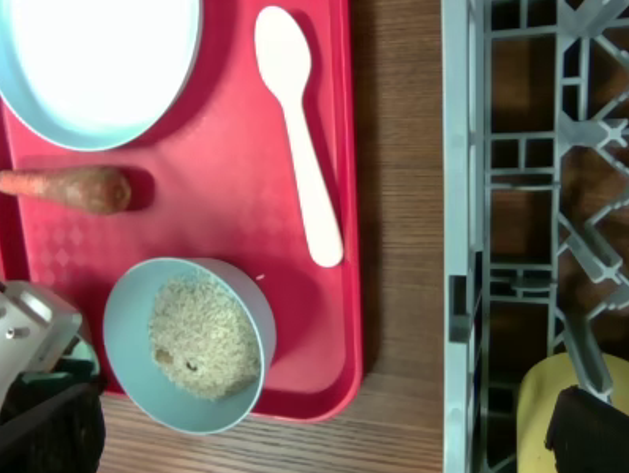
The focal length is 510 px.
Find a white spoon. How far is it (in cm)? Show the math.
Pixel: (280, 49)
Edges: (271, 7), (336, 265)
Apparent size = √((336 − 271)² + (265 − 7)²) = 266 px
Physical size ≈ 16.0 cm
Depth = focal length × physical size / apparent size = 510 × 16.0 / 266 = 30.7 cm
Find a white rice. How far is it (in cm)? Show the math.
Pixel: (203, 337)
Edges: (187, 276), (217, 397)
Apparent size = √((217 − 187)² + (397 − 276)²) = 125 px
Physical size ≈ 8.7 cm
Depth = focal length × physical size / apparent size = 510 × 8.7 / 125 = 35.5 cm
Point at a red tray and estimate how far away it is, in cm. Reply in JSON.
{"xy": [210, 170], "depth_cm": 34.9}
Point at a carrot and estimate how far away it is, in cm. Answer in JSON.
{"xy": [90, 187], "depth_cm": 34.5}
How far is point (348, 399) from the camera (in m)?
0.33
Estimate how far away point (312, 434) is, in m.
0.36
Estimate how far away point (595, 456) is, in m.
0.08
